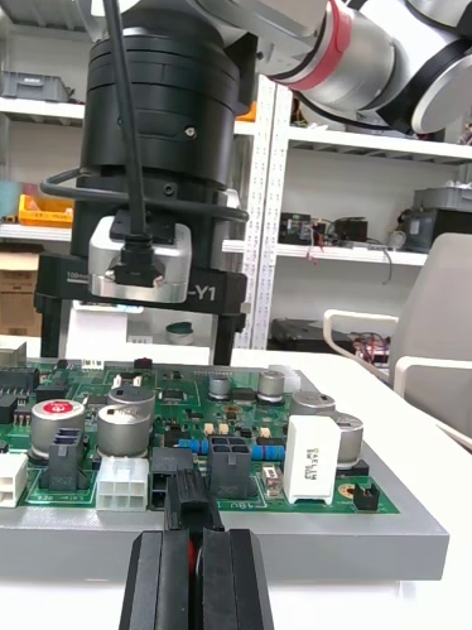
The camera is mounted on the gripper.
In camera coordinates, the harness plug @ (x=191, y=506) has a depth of 4.6 in.
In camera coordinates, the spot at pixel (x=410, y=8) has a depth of 15.6 in.
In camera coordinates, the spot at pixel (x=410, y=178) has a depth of 117.5 in.
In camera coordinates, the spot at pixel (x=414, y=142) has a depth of 99.1 in.
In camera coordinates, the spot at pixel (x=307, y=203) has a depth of 115.0 in.
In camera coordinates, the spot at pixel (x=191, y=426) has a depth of 8.1 in.
